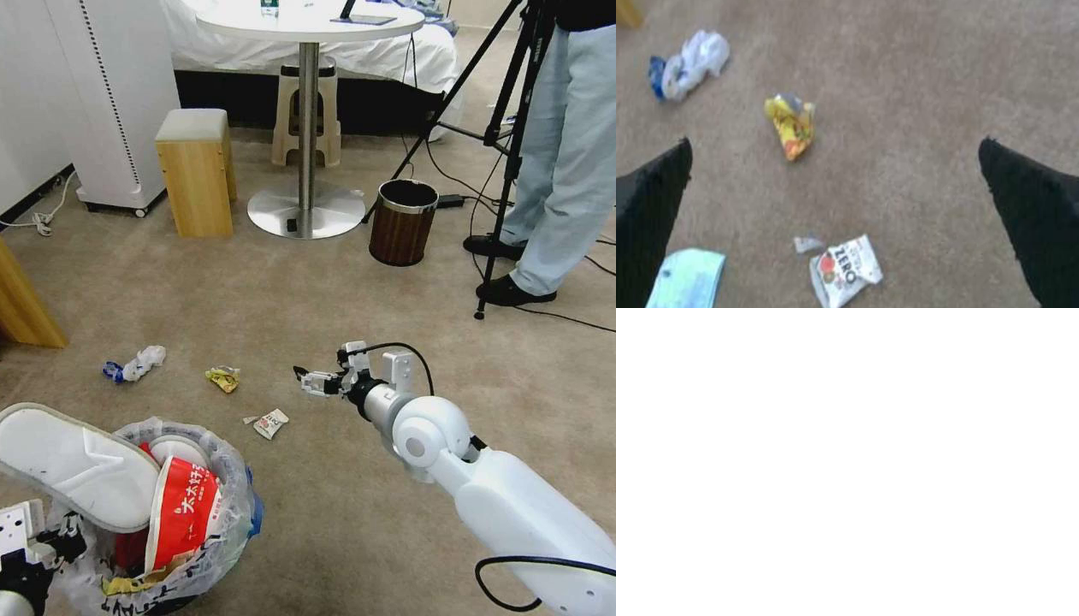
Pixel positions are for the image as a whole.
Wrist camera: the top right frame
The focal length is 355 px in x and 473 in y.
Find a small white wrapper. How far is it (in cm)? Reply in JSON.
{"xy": [844, 270], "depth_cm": 40.3}
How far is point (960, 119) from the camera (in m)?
0.458
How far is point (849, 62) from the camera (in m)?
0.563
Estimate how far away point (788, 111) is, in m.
0.518
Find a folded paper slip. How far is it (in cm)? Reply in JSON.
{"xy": [685, 295], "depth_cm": 44.8}
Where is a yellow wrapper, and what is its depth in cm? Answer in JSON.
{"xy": [793, 126], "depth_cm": 51.6}
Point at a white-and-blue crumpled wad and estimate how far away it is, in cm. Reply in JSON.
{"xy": [688, 64], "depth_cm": 62.6}
